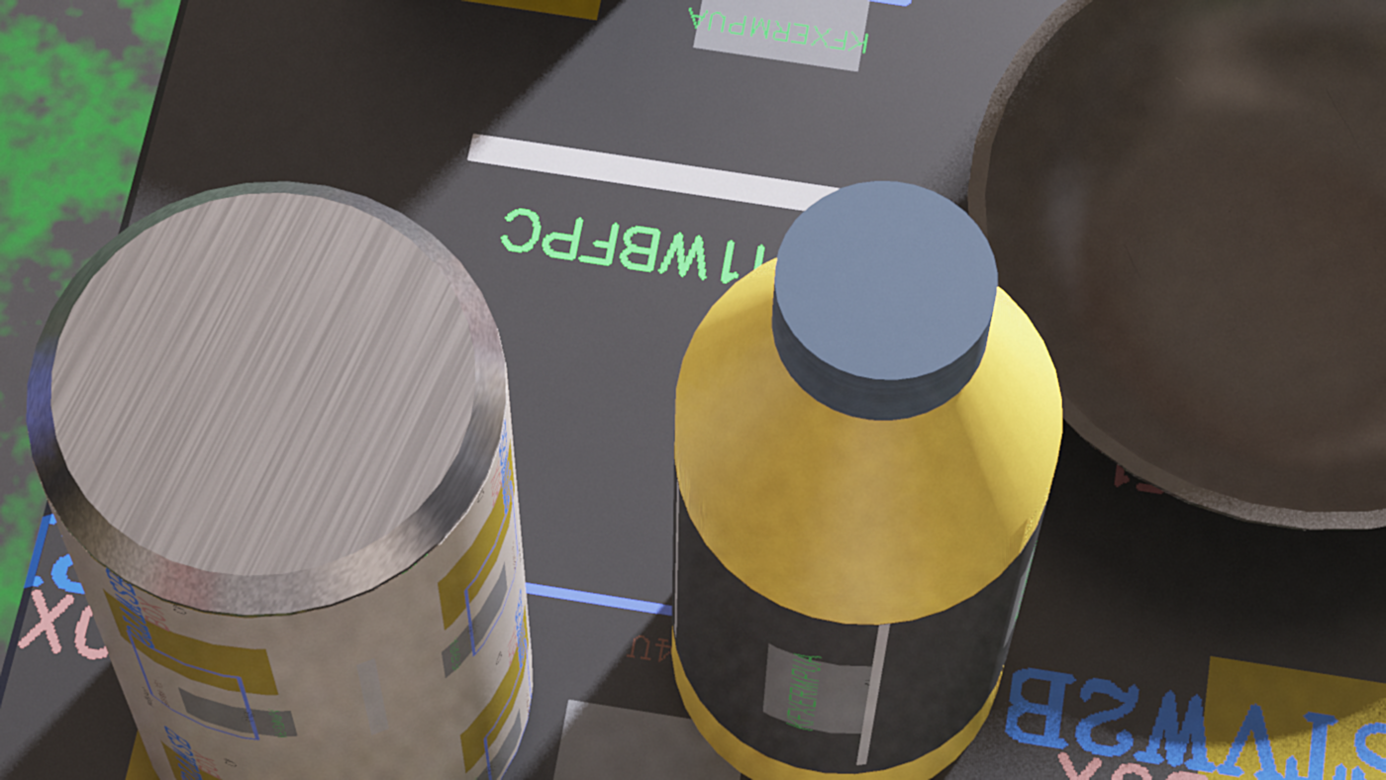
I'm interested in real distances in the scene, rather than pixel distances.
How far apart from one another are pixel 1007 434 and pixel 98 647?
0.180 meters

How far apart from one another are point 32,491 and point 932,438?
102.7cm

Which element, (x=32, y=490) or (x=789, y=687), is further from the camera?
(x=32, y=490)

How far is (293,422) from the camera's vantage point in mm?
470

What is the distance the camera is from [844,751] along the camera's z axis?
552 millimetres

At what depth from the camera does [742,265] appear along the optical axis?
0.618 meters

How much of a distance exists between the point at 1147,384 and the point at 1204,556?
3.2cm

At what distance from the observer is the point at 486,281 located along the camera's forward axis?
0.616m

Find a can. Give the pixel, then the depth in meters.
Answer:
(291, 489), 0.466 meters

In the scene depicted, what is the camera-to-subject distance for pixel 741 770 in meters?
0.577

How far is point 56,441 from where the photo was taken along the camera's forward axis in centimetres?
46.9

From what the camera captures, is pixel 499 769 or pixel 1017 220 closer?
pixel 499 769

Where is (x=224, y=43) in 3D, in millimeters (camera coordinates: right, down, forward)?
(-86, -64, 637)

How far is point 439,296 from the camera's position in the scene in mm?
478

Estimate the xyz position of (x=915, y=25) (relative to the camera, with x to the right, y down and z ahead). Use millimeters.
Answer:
(41, -68, 640)

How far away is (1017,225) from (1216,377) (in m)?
0.044

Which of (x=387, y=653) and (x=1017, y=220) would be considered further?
(x=1017, y=220)

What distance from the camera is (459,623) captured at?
0.498 metres
